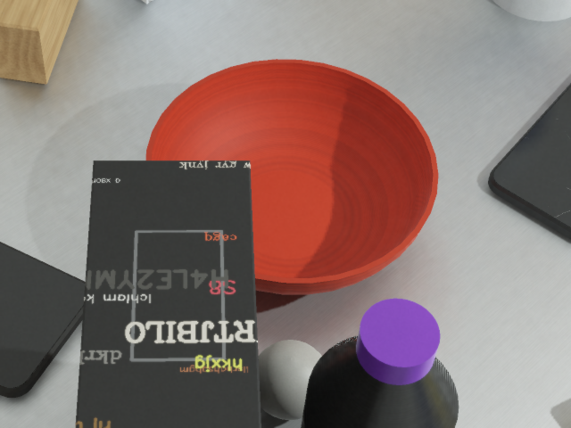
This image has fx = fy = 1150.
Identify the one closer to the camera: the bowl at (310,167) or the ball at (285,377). The ball.
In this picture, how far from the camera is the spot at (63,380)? Roughly 23.3 inches.
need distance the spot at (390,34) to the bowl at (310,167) Roughly 5.3 inches.
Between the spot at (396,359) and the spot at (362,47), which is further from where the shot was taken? The spot at (362,47).
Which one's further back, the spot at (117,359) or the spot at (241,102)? The spot at (241,102).
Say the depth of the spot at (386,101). Roughly 26.2 inches.
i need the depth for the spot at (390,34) Roughly 30.2 inches.
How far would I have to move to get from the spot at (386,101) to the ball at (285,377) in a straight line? Roughly 7.4 inches.
